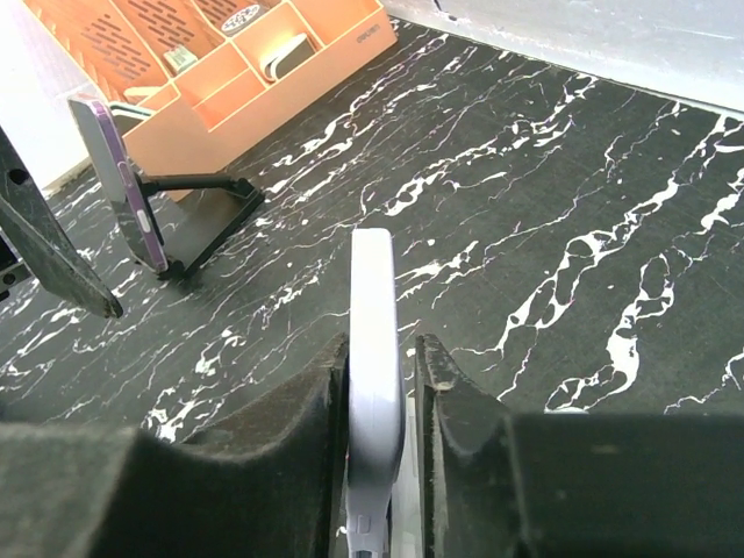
> Advancing 15 centimeters: do the gripper fingertips stop short of the purple phone?
Yes
> In the photo, is the black stand at (x=222, y=202) further right or further left than the purple phone?
right
> In the image, is the black stand at (x=222, y=202) up or down from the purple phone?
down
> Picture the gripper moving 20 centimeters forward the way it points: would its fingertips end up past the black stand at (x=222, y=202)?
No
